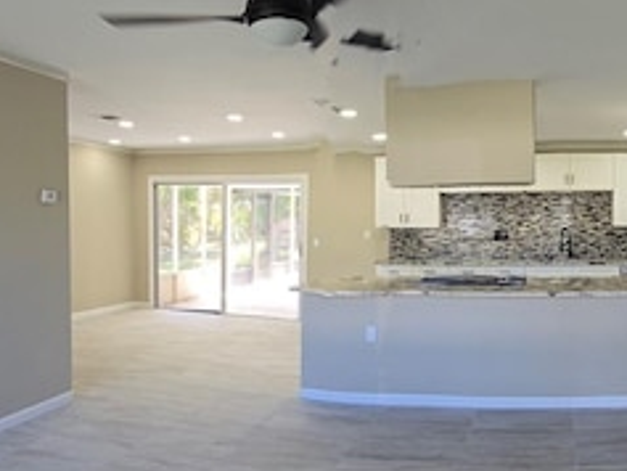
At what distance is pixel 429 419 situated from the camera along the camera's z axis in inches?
163

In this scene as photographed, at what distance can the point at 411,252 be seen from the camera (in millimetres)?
7800

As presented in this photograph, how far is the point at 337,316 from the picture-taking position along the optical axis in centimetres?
476

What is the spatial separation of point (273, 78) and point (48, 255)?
1.97 meters

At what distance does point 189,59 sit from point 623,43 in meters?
2.62

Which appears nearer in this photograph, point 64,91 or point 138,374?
point 64,91

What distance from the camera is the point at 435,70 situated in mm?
4118

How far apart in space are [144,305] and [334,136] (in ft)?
13.9

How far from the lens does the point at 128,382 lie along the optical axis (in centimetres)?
559

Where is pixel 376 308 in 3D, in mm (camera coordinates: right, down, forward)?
(510, 547, 4618)

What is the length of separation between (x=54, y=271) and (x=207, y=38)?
2117mm

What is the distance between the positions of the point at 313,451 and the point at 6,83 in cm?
297

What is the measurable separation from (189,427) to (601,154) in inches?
202

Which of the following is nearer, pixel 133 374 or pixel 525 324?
pixel 525 324

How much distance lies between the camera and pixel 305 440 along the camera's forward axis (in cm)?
387

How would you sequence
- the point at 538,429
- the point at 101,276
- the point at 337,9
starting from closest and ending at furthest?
the point at 337,9
the point at 538,429
the point at 101,276

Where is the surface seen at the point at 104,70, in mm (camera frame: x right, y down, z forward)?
(-1281, -1065, 4717)

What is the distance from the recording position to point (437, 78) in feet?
14.2

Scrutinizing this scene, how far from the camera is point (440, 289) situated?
4.52m

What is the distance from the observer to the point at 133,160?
9858 millimetres

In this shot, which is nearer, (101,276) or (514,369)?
(514,369)

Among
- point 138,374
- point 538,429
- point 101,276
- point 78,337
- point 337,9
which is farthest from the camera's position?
point 101,276

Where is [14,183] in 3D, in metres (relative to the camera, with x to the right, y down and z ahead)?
(-1.79, -0.29, 4.59)
